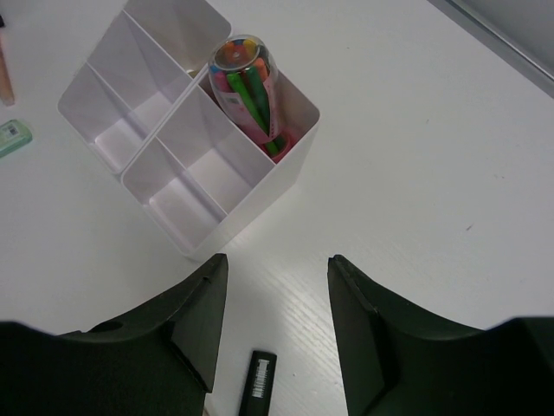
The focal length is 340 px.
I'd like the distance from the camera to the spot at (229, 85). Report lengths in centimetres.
The distance between the lens and the spot at (229, 85) is 23.4 cm.
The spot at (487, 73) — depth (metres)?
The camera sees the spot at (487, 73) at a depth of 0.431 m.
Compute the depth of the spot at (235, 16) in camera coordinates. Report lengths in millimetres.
The depth of the spot at (235, 16) is 425 mm.
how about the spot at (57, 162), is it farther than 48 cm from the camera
No
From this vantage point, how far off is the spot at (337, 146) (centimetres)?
The camera sees the spot at (337, 146) at a depth of 39.1 cm.
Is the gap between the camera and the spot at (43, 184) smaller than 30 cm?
No
